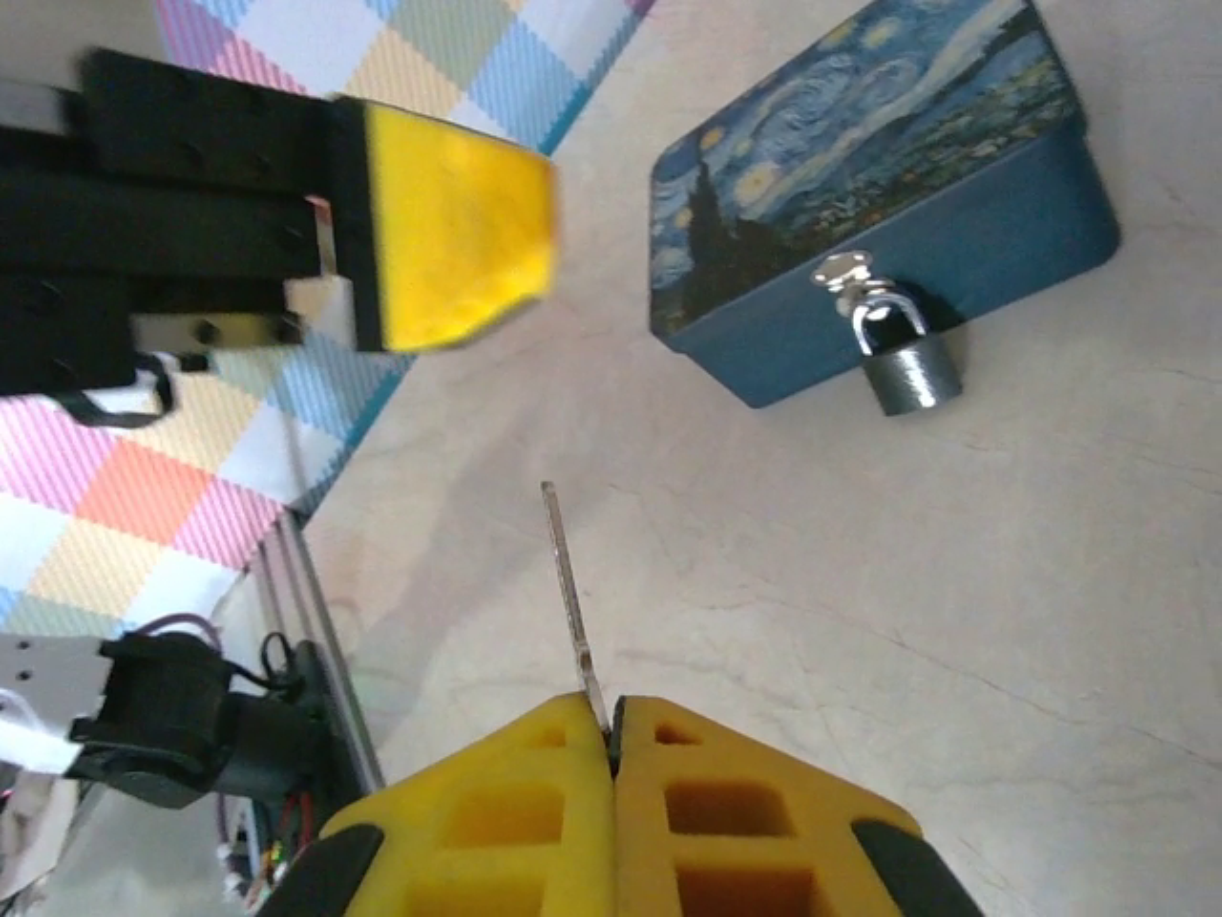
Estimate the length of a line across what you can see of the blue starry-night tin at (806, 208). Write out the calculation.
Physical span ≈ 17.5 cm
Edge pixels: (649, 274), (1078, 95)
Apparent span = √((1078 − 649)² + (274 − 95)²) = 465 px
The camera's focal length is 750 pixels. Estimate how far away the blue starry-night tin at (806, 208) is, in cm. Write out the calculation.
Distance = focal length × physical span / apparent span = 750 × 17.5 / 465 = 28.2 cm
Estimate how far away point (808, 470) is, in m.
0.335
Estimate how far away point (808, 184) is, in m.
0.301
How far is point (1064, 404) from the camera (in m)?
0.269
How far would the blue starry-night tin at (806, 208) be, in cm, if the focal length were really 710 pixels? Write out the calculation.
Distance = focal length × physical span / apparent span = 710 × 17.5 / 465 = 26.7 cm
